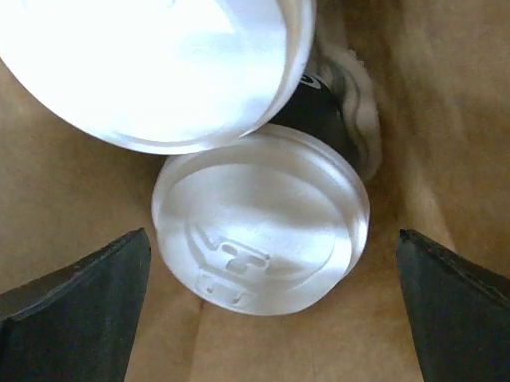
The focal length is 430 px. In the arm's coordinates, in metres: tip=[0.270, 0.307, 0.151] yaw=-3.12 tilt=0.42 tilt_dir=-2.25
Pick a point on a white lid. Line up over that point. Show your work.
White lid: pixel (262, 206)
Spot straight below the gripper: (265, 223)
Offset right in the image ≈ -0.001 m
Offset up in the image ≈ 0.007 m
Image right, in the arm's axes = (cos(yaw), sin(yaw)) = (cos(-3.12), sin(-3.12)) = (-1.000, -0.022)
Image up, in the arm's axes = (-sin(yaw), cos(yaw)) = (0.022, -1.000)
Move = offset right × image right + offset up × image up = -0.001 × (-1.000, -0.022) + 0.007 × (0.022, -1.000) = (0.001, -0.007) m
New position = tip + move = (0.270, 0.307) + (0.001, -0.007) = (0.271, 0.300) m
Distance to move = √(0.001² + (-0.007)²) = 0.007 m
Lined up before moving (within 0.02 m)? 0.007 < 0.02, so yes
